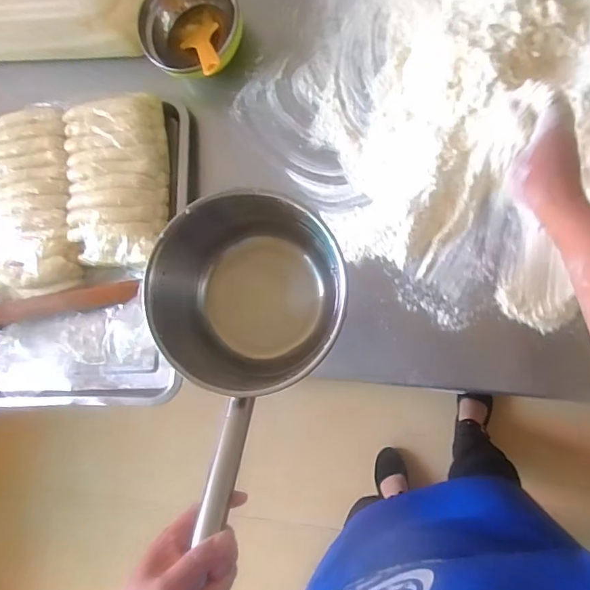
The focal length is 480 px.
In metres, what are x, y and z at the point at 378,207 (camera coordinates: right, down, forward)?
(0.114, -0.111, 0.629)

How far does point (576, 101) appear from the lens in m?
0.528

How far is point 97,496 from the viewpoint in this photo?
6.818ft

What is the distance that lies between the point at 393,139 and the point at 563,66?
213 mm

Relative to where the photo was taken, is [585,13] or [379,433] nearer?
[585,13]

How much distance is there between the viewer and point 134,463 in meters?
2.121

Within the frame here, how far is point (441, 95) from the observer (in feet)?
1.971

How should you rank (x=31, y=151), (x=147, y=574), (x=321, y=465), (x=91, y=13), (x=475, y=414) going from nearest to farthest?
(x=147, y=574) → (x=91, y=13) → (x=31, y=151) → (x=475, y=414) → (x=321, y=465)

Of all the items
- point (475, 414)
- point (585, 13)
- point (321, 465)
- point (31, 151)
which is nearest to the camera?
point (585, 13)

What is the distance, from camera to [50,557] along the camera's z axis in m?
1.998

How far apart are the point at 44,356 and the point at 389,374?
1.580 ft

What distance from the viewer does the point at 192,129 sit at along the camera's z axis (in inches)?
28.97

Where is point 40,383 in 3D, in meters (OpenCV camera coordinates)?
(-0.346, 0.127, 0.715)

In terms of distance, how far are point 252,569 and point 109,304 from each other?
2.804 ft

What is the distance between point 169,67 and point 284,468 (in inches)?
39.43

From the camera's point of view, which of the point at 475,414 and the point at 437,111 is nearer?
the point at 437,111

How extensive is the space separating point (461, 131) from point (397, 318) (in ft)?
0.802

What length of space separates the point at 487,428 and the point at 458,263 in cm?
76.8

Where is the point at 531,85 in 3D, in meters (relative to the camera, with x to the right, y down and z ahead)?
(0.222, -0.193, 0.437)

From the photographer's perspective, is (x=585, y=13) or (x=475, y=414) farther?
(x=475, y=414)

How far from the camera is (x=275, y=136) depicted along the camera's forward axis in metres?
0.689

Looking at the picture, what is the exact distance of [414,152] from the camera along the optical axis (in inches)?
23.73

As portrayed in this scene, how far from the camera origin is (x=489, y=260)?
0.584m
